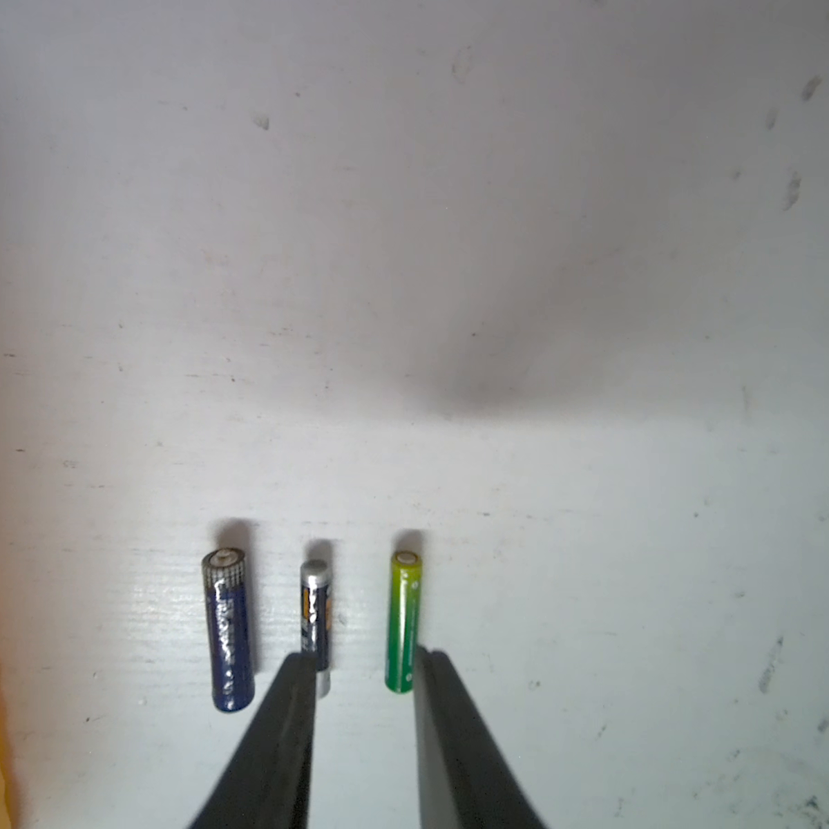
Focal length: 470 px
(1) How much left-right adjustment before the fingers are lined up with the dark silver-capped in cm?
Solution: 1.4 centimeters to the left
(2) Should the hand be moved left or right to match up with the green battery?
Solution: Right
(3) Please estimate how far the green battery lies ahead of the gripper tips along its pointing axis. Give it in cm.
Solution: 4.1 centimeters
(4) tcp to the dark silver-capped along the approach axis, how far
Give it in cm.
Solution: 4.1 centimeters
